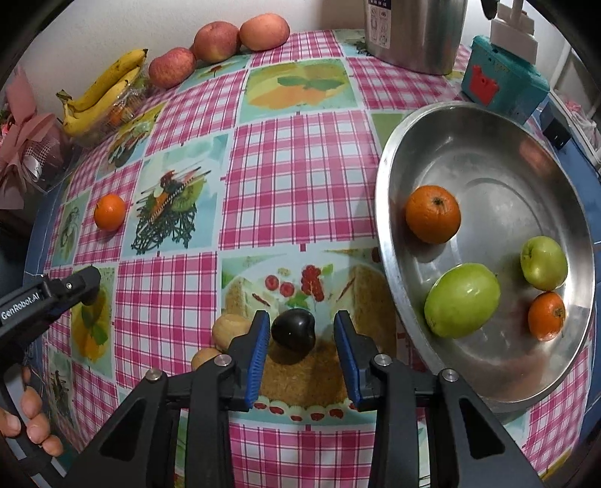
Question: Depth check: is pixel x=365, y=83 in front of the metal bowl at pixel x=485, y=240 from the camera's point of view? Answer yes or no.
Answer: No

